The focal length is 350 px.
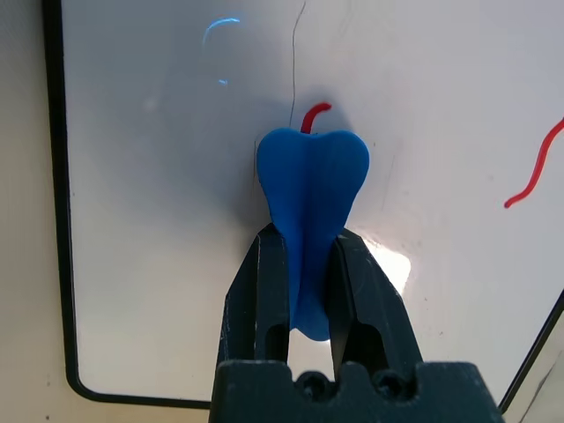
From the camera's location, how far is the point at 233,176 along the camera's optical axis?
120 mm

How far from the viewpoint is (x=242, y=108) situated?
111mm

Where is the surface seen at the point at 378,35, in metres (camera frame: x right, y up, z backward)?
(0.031, 0.054, -0.106)

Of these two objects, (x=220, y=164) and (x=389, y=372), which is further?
(x=220, y=164)

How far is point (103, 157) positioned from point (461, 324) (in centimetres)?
15.8

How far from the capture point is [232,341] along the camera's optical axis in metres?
0.077

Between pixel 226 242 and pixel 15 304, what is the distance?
0.078m

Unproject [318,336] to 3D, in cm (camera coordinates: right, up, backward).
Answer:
(1.4, -4.4, -12.1)

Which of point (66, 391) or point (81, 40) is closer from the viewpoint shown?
point (81, 40)

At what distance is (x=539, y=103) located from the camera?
117 millimetres

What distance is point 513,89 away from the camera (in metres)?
0.115

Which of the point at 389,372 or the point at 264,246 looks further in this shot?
the point at 264,246

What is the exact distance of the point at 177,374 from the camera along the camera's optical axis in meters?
0.148

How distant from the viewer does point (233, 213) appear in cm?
12.5

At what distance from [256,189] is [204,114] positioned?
0.030 meters

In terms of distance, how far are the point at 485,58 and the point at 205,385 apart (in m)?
0.166

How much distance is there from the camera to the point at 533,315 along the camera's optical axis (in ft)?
0.509

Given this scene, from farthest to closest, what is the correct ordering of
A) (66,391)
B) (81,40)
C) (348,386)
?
(66,391)
(81,40)
(348,386)

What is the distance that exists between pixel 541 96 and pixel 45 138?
165 mm

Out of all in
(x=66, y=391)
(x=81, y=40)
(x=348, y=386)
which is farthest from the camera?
(x=66, y=391)

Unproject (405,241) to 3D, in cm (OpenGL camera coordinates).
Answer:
(4.9, -1.2, -13.3)

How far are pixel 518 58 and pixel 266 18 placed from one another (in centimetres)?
8.2

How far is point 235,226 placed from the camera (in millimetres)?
126
